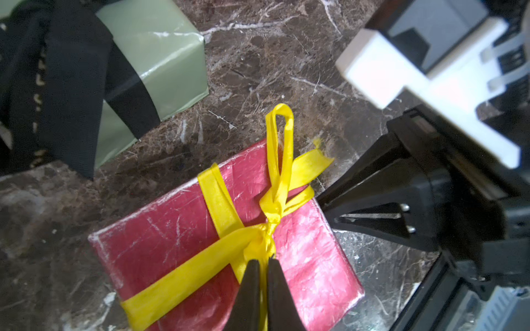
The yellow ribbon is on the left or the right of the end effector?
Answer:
Left
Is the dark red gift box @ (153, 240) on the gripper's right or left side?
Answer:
Left
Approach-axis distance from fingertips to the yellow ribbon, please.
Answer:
1.9 centimetres
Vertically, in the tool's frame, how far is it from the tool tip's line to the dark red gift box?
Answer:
0.4 centimetres up
